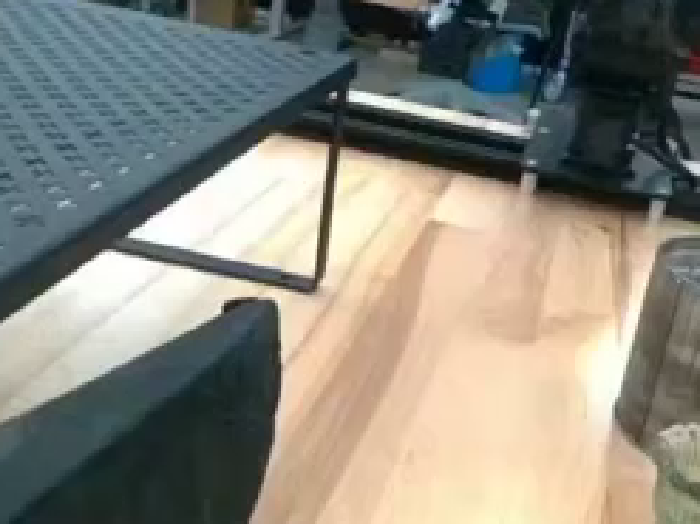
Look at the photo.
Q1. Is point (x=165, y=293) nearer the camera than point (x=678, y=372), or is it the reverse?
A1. point (x=678, y=372)

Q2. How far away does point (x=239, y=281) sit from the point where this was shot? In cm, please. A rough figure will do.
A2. 55

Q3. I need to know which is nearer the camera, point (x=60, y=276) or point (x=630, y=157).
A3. point (x=60, y=276)

